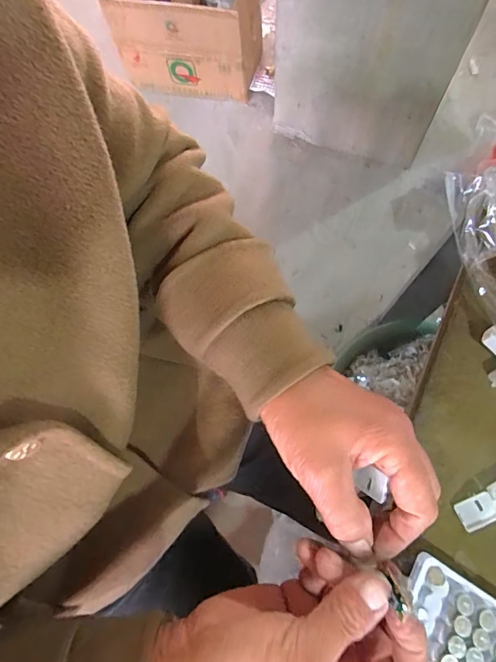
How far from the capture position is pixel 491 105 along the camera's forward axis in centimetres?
123.9

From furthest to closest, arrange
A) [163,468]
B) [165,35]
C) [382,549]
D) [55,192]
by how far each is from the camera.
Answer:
[165,35] → [163,468] → [382,549] → [55,192]

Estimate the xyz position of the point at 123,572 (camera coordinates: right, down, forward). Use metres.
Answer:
(-0.100, 0.192, 0.351)

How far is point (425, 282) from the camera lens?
772 millimetres

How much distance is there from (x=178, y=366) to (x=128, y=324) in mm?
138

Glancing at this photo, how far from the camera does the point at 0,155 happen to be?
6.41 inches

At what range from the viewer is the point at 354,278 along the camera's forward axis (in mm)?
1162

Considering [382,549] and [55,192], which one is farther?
[382,549]

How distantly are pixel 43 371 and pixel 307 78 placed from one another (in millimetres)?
1118

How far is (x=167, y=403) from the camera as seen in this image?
13.86 inches

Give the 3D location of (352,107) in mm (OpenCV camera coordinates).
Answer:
(286, -613, 1040)

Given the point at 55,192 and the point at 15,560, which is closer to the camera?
the point at 55,192

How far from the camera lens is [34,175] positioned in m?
0.172

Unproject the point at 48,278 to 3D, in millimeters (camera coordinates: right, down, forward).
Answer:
(-92, -26, 191)

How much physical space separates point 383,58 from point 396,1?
138 millimetres

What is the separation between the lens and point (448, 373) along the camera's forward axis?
333mm

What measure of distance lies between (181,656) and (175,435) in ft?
0.526

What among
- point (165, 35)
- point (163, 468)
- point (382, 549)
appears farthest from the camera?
point (165, 35)

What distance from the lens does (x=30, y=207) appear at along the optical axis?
17.6cm

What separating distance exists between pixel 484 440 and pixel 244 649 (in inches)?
8.92

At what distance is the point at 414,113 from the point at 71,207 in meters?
1.056

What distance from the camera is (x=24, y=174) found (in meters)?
0.170

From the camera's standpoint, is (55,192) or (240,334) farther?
(240,334)
